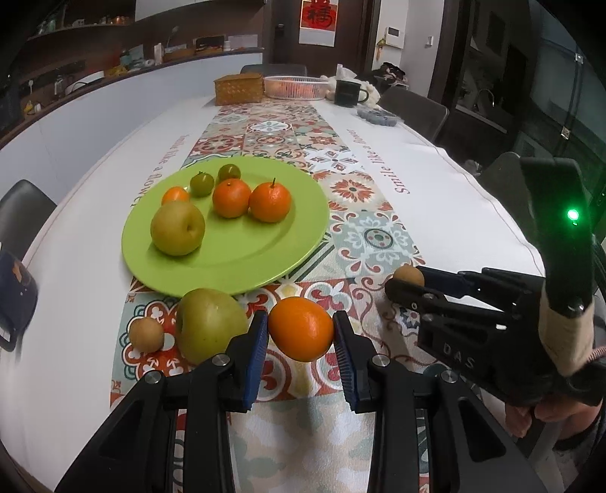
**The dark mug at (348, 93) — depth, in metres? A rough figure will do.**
0.63 metres.

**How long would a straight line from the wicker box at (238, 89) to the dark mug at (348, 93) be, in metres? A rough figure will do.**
0.37 metres.

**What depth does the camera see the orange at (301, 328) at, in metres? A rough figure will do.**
0.10 metres.

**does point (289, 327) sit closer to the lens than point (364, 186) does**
Yes.

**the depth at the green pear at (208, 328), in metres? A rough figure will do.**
0.11 metres.

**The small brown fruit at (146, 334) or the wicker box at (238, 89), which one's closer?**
The small brown fruit.

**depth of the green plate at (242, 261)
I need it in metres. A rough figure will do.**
0.19 metres.

